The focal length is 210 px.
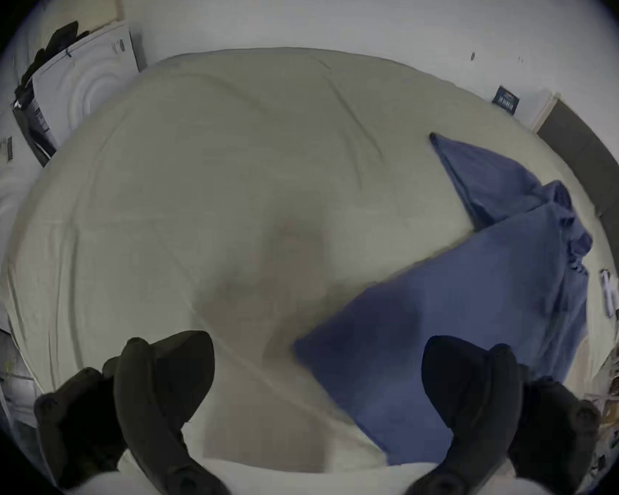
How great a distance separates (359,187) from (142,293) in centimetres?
20.5

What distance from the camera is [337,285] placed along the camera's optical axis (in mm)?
138

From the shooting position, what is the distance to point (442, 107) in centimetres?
32.5

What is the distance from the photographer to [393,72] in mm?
429

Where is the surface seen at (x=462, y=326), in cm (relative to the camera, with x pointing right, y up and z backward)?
(11.3, -6.0, -11.9)

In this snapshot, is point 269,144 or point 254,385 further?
point 269,144

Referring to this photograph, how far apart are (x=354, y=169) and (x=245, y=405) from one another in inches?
8.35

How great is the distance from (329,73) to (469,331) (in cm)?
50.6

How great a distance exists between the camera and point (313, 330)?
124mm

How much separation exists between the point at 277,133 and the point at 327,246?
14.9 cm

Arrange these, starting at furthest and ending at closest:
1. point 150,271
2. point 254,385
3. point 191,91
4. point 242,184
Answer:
point 191,91 > point 242,184 > point 150,271 > point 254,385

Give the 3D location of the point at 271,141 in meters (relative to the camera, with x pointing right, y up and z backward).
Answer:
(-0.042, 0.115, -0.203)

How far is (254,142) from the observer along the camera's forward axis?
0.201 metres

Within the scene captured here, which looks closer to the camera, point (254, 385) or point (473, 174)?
point (254, 385)

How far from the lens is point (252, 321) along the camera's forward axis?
125mm

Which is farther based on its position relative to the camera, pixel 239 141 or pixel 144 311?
pixel 239 141

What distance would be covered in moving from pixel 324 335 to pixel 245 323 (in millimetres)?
51

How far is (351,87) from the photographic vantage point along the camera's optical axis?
0.994ft

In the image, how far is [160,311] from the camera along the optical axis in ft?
0.400

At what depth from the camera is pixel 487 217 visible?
0.176 meters

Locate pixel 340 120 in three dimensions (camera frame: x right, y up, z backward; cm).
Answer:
(3.8, 16.5, -23.3)

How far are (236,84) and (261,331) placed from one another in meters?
0.402

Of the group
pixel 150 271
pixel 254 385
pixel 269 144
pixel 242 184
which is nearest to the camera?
pixel 254 385
